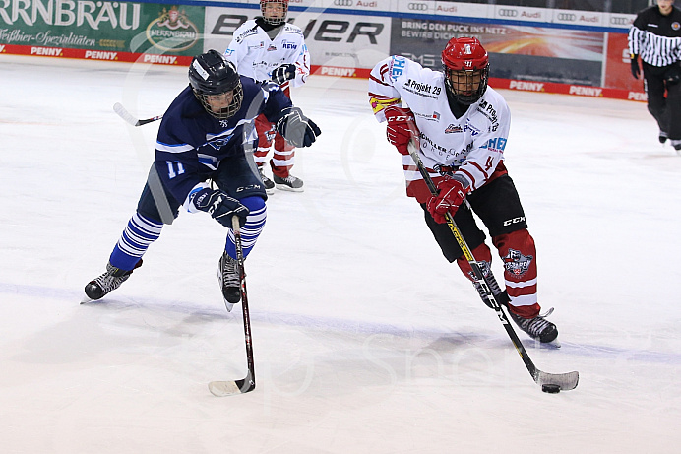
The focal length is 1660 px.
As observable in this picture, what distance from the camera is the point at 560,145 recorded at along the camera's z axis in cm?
1509

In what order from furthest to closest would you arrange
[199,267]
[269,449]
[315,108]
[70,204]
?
1. [315,108]
2. [70,204]
3. [199,267]
4. [269,449]

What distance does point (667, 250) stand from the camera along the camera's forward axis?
28.5 feet

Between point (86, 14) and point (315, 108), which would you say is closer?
point (315, 108)

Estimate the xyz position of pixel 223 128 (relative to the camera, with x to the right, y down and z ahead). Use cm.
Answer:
(-42, -36, 599)

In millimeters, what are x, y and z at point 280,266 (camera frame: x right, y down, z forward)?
(-271, 179, 7551)

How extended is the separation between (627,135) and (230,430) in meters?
12.7

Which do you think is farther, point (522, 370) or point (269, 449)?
point (522, 370)

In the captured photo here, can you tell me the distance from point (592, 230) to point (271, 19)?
114 inches

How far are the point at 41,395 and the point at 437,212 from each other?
1734 millimetres

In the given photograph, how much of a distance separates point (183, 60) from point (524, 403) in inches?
796

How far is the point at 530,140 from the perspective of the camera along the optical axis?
15.3m

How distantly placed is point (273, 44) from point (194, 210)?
549cm

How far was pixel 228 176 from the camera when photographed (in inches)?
245

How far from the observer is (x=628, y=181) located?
477 inches

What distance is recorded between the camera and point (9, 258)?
7.25 metres

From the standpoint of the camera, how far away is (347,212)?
32.0 feet

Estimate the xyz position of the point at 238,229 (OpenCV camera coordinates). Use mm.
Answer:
(-355, 10, 5777)

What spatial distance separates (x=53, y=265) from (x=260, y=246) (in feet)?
4.19

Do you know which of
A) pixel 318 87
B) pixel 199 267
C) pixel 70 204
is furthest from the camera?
pixel 318 87

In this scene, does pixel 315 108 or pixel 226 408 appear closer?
pixel 226 408

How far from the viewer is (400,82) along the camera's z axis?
255 inches

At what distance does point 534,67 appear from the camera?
910 inches
